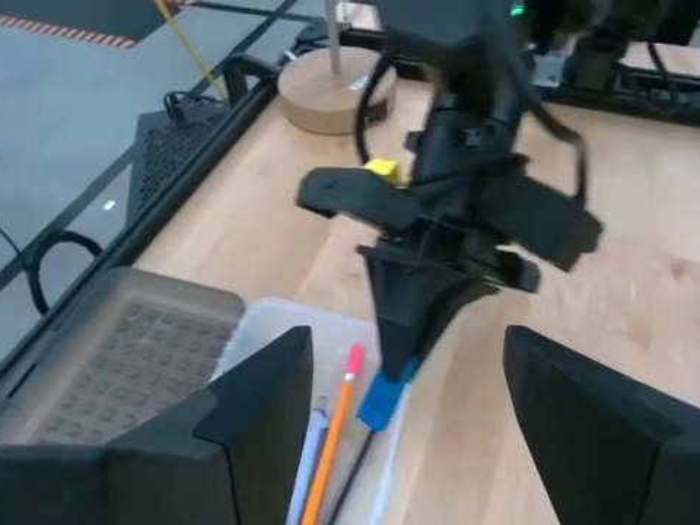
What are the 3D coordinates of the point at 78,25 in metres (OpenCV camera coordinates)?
(-1.540, -1.345, 2.729)

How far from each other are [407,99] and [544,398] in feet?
1.76

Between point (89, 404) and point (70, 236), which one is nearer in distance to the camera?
point (89, 404)

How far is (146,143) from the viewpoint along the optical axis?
102.6cm

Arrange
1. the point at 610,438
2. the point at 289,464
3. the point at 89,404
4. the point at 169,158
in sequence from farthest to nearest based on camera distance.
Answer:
the point at 169,158 > the point at 89,404 > the point at 289,464 > the point at 610,438

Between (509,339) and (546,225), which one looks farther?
(546,225)

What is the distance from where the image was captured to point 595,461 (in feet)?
0.23

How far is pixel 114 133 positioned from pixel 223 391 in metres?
2.32

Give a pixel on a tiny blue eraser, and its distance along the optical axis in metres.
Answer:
(384, 401), 0.275 metres

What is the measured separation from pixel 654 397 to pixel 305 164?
1.551 ft

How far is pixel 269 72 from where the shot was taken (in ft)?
1.91

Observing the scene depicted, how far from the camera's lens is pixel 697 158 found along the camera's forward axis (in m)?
0.48

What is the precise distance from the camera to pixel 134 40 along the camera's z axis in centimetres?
258.1

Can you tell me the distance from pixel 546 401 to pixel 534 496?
0.26 metres

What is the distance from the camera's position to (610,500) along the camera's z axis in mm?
67

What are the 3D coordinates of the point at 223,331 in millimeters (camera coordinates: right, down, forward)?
(-100, 55, 380)

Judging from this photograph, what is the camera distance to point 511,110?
0.26m

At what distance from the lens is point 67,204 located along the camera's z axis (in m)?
1.83
